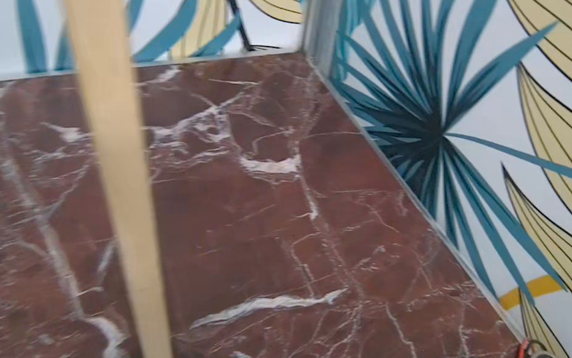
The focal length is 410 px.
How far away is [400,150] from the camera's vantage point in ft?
1.737

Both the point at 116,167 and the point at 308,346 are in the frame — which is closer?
the point at 116,167

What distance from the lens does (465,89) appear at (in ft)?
1.342

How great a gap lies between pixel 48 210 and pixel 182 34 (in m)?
0.284

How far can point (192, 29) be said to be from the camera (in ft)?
1.868

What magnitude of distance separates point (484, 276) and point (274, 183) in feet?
0.829

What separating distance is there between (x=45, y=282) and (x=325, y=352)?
220mm

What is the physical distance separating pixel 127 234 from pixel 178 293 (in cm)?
20.7

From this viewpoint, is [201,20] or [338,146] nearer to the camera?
[338,146]

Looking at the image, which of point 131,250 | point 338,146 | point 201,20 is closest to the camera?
point 131,250

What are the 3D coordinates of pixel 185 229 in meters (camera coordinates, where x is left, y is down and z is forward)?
(0.087, 0.043, 0.383)

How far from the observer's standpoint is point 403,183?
1.608ft

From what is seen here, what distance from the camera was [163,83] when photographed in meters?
0.517

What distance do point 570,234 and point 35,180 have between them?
1.564 ft

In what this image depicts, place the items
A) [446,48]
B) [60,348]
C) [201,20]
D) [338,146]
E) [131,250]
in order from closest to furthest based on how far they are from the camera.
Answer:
[131,250], [60,348], [446,48], [338,146], [201,20]

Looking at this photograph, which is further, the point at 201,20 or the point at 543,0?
the point at 201,20

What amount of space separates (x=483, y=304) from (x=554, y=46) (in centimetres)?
21.8

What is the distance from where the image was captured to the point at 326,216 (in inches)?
16.31

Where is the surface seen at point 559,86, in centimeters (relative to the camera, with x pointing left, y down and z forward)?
(-22.7, -7.1, 31.8)

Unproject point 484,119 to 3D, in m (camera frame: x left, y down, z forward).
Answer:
(-0.200, -0.056, 0.394)

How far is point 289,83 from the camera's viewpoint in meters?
0.556

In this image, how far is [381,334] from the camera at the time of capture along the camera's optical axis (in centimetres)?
33.7

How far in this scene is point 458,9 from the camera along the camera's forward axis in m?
0.397
